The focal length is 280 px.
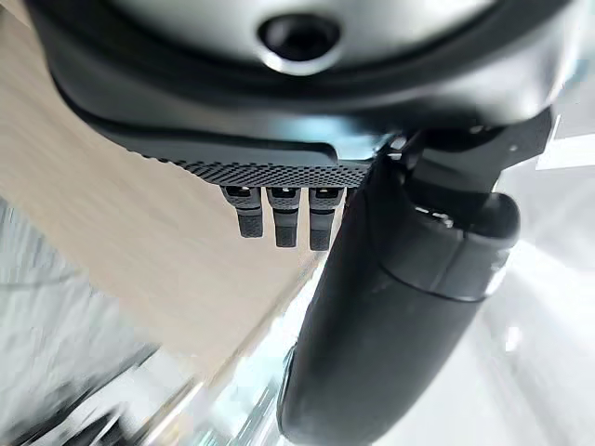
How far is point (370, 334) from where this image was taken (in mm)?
64

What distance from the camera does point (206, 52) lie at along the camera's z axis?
0.138 ft

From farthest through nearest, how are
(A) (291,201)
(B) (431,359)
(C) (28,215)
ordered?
(C) (28,215) → (A) (291,201) → (B) (431,359)

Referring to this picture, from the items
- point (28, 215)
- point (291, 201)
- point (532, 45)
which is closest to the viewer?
point (532, 45)

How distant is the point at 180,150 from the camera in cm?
6.2

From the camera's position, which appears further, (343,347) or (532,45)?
(343,347)

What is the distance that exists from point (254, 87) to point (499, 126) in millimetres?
42

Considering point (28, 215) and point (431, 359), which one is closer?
point (431, 359)

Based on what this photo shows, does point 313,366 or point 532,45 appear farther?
point 313,366

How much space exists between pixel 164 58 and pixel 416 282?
0.188ft

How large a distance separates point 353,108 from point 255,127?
18 mm

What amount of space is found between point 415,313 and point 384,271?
11 mm

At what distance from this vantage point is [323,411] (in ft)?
0.257

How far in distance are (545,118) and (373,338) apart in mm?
52

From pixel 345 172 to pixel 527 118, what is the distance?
3.8cm

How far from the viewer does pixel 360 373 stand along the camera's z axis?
0.070m

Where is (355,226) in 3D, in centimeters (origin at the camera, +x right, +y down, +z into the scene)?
(1.0, -0.2, 6.2)

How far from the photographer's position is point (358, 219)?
0.061 metres

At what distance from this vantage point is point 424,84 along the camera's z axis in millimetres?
42

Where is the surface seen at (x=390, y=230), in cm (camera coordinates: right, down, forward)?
(1.6, -0.1, 5.5)

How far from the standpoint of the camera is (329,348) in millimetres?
70

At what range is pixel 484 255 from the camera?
51mm

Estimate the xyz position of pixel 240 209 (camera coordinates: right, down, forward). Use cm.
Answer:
(-4.2, -1.5, 16.9)
